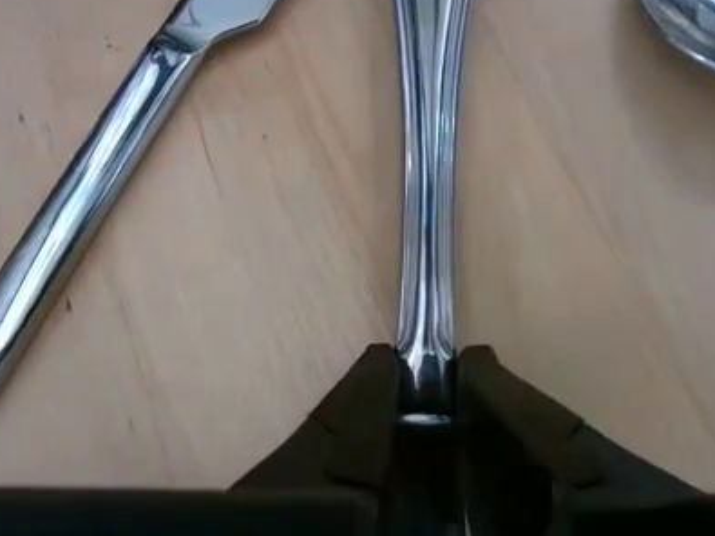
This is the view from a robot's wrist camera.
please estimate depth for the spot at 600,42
10.8 cm from the camera.
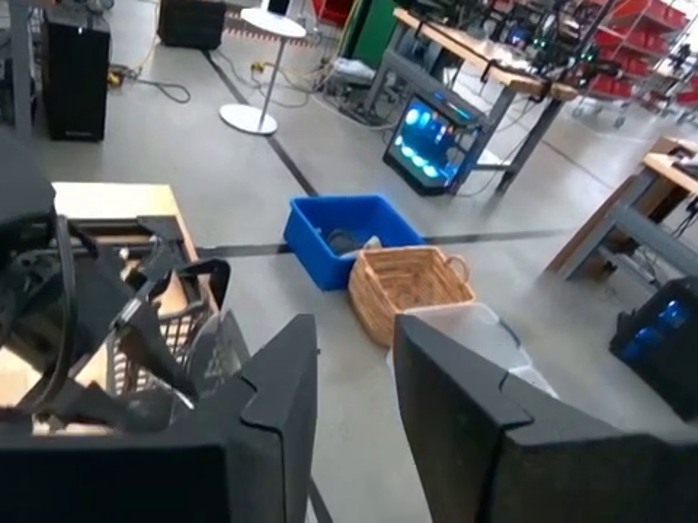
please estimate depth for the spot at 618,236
275.9 cm from the camera.
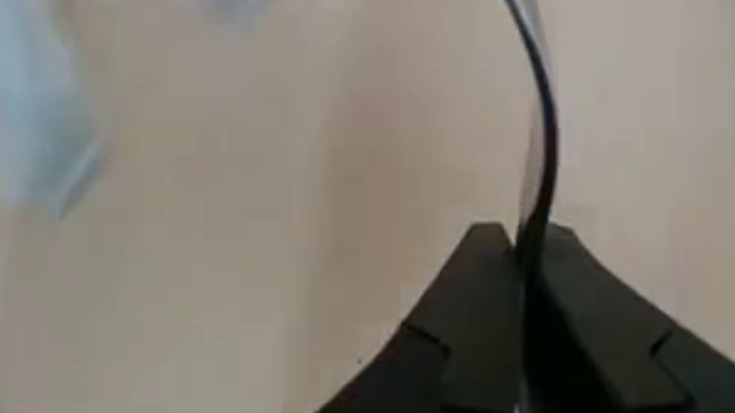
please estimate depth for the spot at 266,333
19.8 cm from the camera.
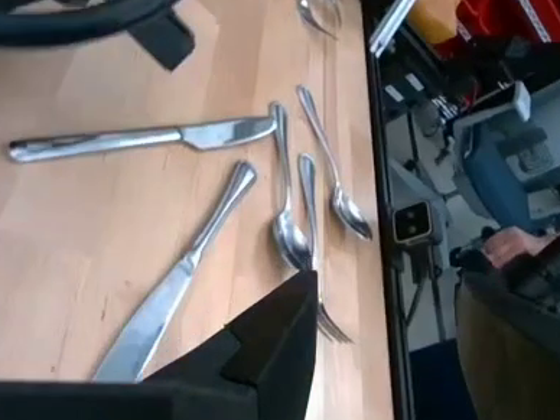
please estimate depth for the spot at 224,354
6.6 cm from the camera.
